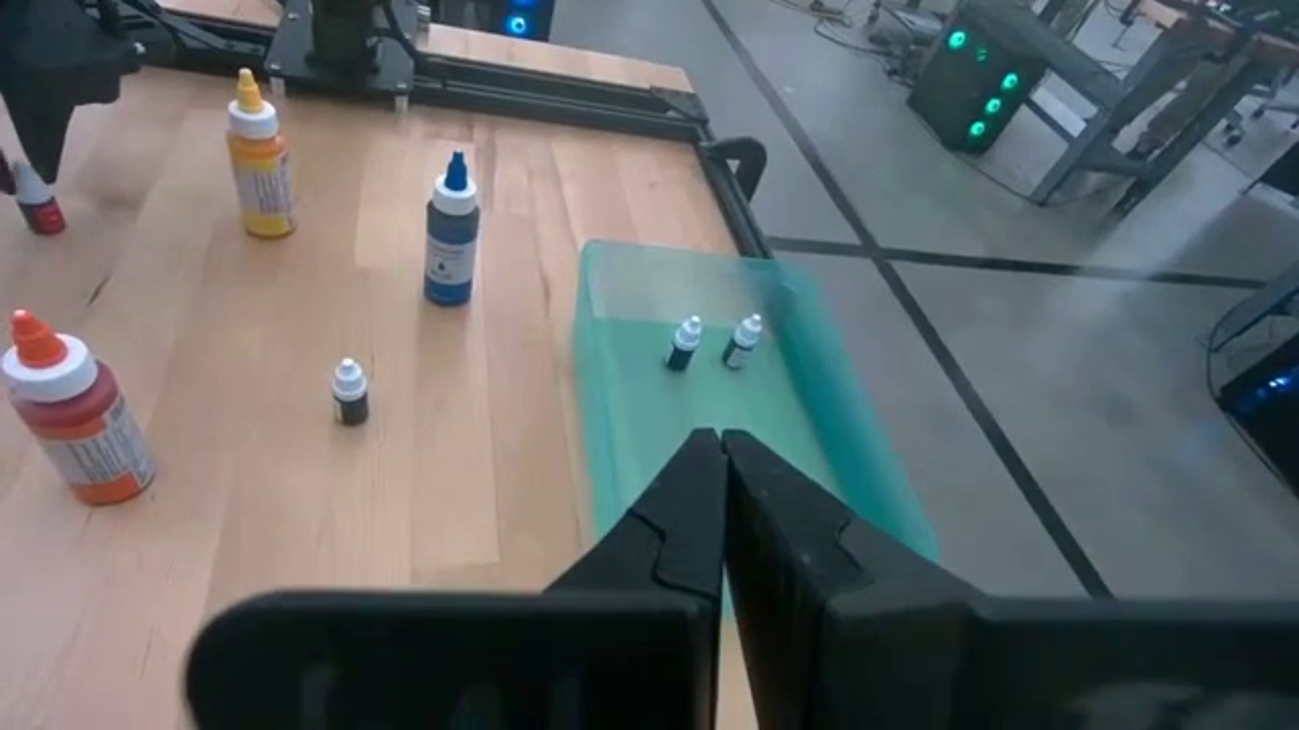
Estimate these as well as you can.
* **the blue bottle at 451,228 span across:** 1.3 in
* **front-most of the orange bottle at 70,418, the blue bottle at 451,228:** The orange bottle
* **range the orange bottle at 70,418 to the blue bottle at 451,228:** 8.9 in
* **camera-to-green tray distance:** 20.3 in
